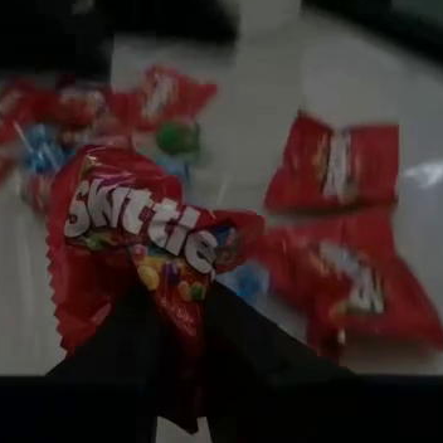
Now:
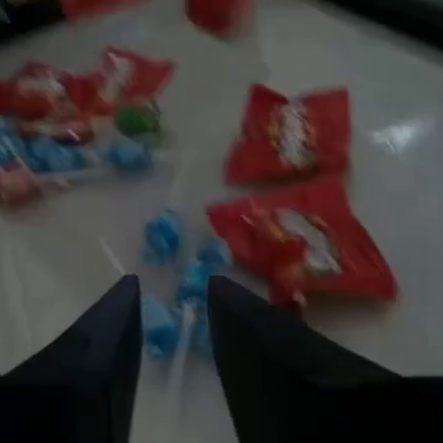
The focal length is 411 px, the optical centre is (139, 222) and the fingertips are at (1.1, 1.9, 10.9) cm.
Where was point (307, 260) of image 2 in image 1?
[349, 297]
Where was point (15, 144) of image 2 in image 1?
[55, 152]
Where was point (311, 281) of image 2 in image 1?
[353, 320]
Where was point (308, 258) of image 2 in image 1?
[351, 295]
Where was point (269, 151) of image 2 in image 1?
[313, 181]
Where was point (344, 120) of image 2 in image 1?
[394, 155]
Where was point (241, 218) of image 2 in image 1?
[281, 247]
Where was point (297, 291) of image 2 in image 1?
[341, 330]
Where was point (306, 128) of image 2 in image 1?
[352, 161]
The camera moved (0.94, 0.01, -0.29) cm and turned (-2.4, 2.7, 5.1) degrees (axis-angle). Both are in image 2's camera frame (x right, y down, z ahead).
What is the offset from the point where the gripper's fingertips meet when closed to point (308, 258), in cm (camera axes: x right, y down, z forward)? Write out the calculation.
Same point in image 1: (351, 295)
Lens distortion: small
Corrected for the turn = (351, 295) rotated by (2.4, -2.7, -5.1) degrees = (331, 258)
Shift in x = 331 - 308 = 23 px
Pixels from centre = 331 - 139 = 192 px
Depth = (focal length * move right - pixels from centre * move ahead) / shift = (411 * 0.94 - 192 * (-0.29)) / 23 = (386.34 - (-55.68)) / 23 = 442.02 / 23 = 19.2 cm
Right of the camera = (x - centre x) * depth / focal length = (308 - 139) * 19.2 / 411 = 7.9 cm
Down from the camera = (y - centre y) * depth / focal length = (258 - 222) * 19.2 / 411 = 1.7 cm
Offset = (right, down, depth) - fingertips = (7.9, 1.7, 19.2) - (1.1, 1.9, 10.9) = (6.8, -0.2, 8.3) cm
Is that point where the fingertips would close? no
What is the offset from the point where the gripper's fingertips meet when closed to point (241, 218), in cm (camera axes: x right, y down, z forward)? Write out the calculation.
Same point in image 1: (281, 247)
Lens distortion: small
Corrected for the turn = (281, 247) rotated by (2.4, -2.7, -5.1) degrees = (260, 218)
Shift in x = 260 - 241 = 19 px
Pixels from centre = 260 - 139 = 121 px
Depth = (focal length * move right - pixels from centre * move ahead) / shift = (411 * 0.94 - 121 * (-0.29)) / 19 = (386.34 - (-35.09)) / 19 = 421.43 / 19 = 22.2 cm
Right of the camera = (x - centre x) * depth / focal length = (241 - 139) * 22.2 / 411 = 5.5 cm
Down from the camera = (y - centre y) * depth / focal length = (218 - 222) * 22.2 / 411 = -0.2 cm
Offset = (right, down, depth) - fingertips = (5.5, -0.2, 22.2) - (1.1, 1.9, 10.9) = (4.4, -2.1, 11.3) cm
Is that point where the fingertips would close? no
